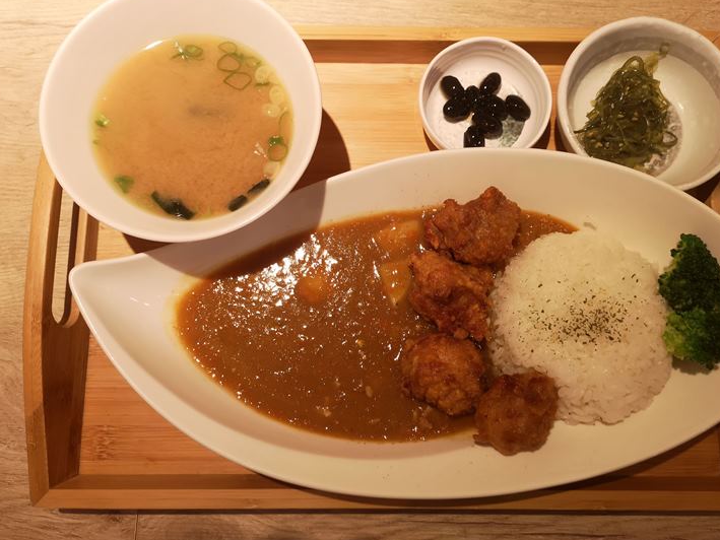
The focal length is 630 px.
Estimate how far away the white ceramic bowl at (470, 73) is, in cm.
38.0
